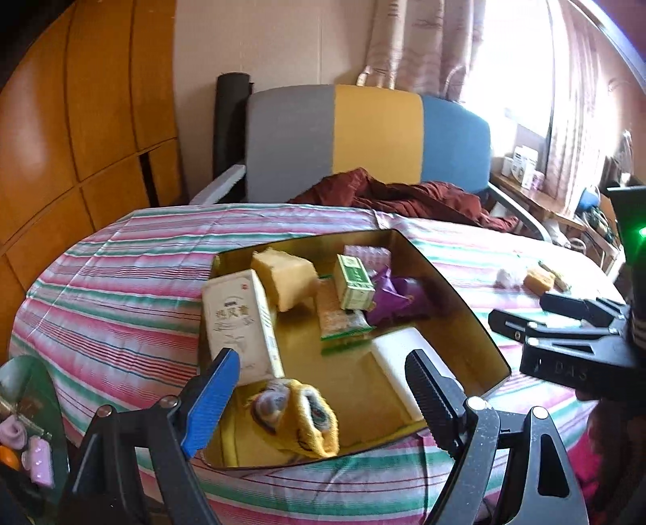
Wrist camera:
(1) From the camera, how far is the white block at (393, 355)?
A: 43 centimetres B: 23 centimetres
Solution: B: 23 centimetres
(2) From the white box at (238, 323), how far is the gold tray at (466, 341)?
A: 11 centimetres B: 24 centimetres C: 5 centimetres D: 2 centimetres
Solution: B: 24 centimetres
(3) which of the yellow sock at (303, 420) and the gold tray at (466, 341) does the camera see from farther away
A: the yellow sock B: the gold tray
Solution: B: the gold tray
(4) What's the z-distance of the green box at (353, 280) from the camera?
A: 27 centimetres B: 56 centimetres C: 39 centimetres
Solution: A: 27 centimetres
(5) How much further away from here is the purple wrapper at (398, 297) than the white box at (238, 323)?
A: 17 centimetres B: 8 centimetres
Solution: B: 8 centimetres
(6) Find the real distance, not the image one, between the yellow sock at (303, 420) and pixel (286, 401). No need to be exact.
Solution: 2 centimetres
